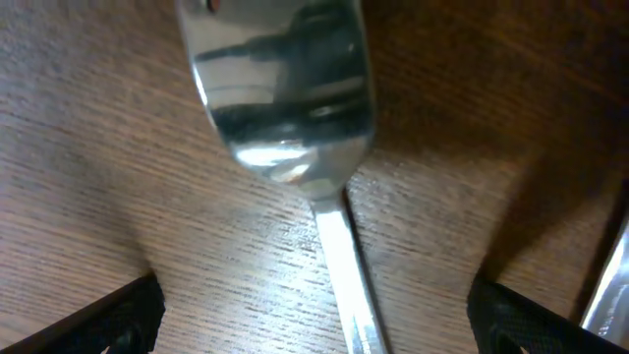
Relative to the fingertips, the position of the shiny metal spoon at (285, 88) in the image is higher.
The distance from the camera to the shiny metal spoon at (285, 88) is 58 millimeters.
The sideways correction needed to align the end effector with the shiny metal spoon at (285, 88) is 5 millimeters left.
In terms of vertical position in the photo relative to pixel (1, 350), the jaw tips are further up.
